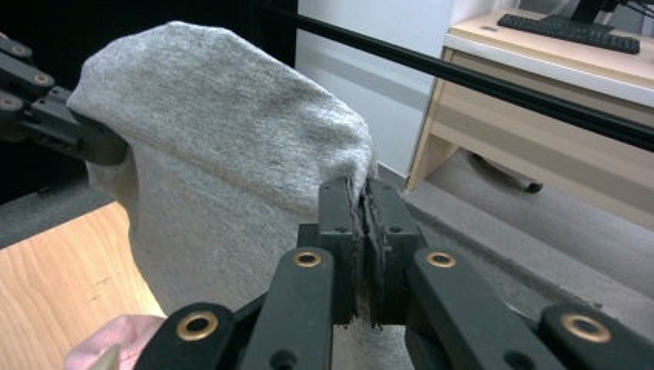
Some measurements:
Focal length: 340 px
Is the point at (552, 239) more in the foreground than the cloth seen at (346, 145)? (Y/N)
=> N
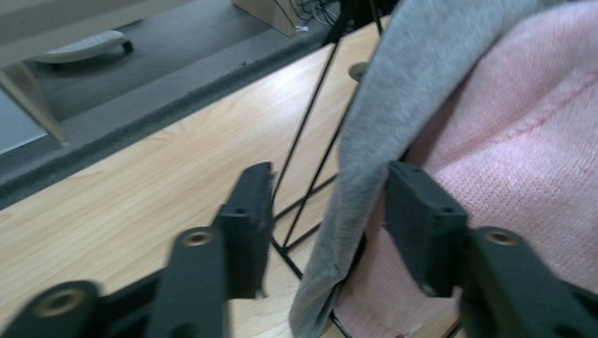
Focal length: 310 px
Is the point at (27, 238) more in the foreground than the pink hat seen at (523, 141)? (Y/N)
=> N
